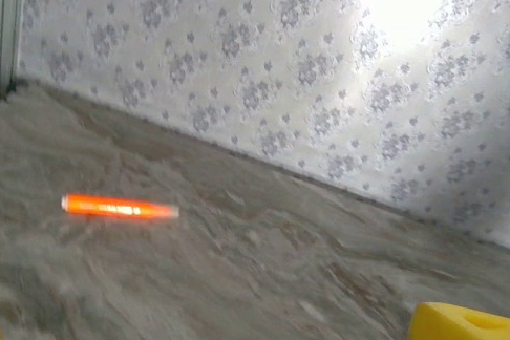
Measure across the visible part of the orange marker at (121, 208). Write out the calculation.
Actual span ≈ 13.5 cm
Opposite edges: (61, 203), (179, 213)
Span in the image = √((179 - 61)² + (213 - 203)²) = 118 px
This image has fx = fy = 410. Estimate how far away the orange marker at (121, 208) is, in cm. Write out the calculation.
Depth = focal length × actual span / span in the image = 410 × 13.5 / 118 = 46.9 cm
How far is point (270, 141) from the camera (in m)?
0.65
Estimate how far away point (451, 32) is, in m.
0.53
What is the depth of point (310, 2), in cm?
53.3
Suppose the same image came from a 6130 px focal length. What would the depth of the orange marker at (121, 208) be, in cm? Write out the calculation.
Depth = focal length × actual span / span in the image = 6130 × 13.5 / 118 = 701.3 cm
